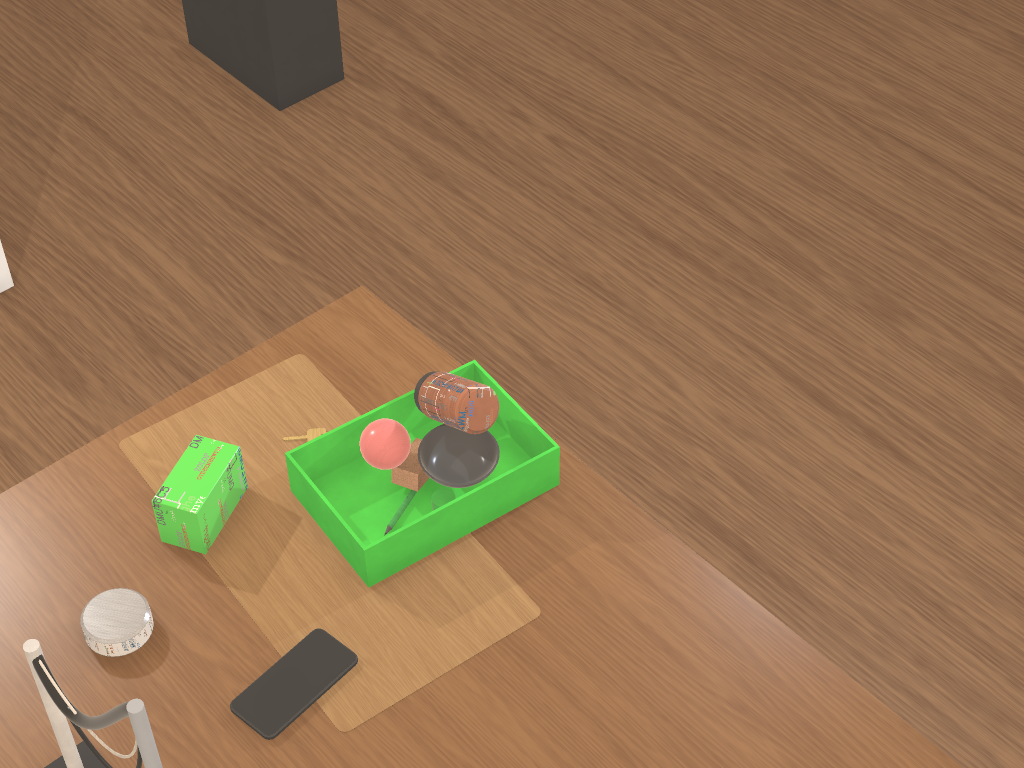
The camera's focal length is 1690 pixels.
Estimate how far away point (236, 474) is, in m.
2.22
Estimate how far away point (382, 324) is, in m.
2.49
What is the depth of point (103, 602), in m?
2.10
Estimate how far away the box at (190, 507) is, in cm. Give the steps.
True size ≈ 14.8 cm
Edge pixels: (169, 542), (230, 444)
Size in pixels = √((230 - 169)² + (542 - 444)²) = 115 px
Distance from the camera = focal length × true size / size in pixels = 1690 × 14.8 / 115 = 217.5 cm
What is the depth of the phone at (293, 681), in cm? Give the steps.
True size ≈ 15.3 cm
Edge pixels: (247, 724), (339, 641)
Size in pixels = √((339 - 247)² + (724 - 641)²) = 124 px
Distance from the camera = focal length × true size / size in pixels = 1690 × 15.3 / 124 = 208.5 cm
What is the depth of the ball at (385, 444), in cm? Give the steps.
True size ≈ 6.5 cm
Edge pixels: (385, 419), (385, 469)
Size in pixels = 469 - 419 = 50 px
Distance from the camera = focal length × true size / size in pixels = 1690 × 6.5 / 50 = 219.7 cm
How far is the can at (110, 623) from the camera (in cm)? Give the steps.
True size ≈ 8.3 cm
Edge pixels: (83, 632), (150, 612)
Size in pixels = √((150 - 83)² + (632 - 612)²) = 70 px
Distance from the camera = focal length × true size / size in pixels = 1690 × 8.3 / 70 = 200.4 cm
